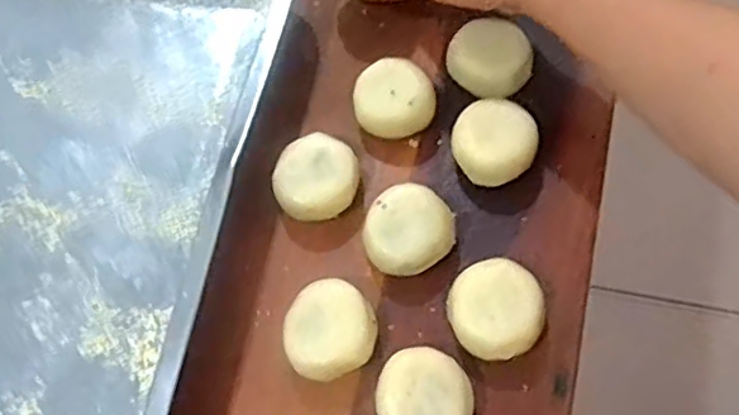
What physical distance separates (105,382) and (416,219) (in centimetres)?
20.7

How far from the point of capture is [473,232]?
1.514 feet

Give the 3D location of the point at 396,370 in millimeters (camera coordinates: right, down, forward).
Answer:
(15, 89, 401)

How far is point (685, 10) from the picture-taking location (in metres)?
0.376

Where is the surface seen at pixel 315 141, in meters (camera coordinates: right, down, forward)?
(-0.034, -0.042, 0.461)

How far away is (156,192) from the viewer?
48.6 cm

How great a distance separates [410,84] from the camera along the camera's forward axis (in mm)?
473

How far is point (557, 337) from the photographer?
1.403 feet

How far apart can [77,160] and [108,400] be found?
0.168 meters

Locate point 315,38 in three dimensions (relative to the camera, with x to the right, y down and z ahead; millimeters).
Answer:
(-39, -122, 531)

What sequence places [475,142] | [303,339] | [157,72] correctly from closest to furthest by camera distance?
[303,339]
[475,142]
[157,72]

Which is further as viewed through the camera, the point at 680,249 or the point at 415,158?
the point at 680,249

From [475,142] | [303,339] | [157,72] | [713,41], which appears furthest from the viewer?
[157,72]

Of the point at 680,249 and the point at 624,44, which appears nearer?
the point at 624,44

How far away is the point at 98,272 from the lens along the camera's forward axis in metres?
0.464

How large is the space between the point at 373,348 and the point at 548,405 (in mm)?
103

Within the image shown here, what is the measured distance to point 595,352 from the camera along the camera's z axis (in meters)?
1.120

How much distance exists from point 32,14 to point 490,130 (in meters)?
0.350

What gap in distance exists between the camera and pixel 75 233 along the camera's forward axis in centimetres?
47.6

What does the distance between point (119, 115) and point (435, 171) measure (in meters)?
0.224

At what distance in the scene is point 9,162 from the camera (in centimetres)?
50.0

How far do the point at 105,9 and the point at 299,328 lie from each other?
292 millimetres

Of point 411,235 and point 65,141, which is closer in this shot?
point 411,235
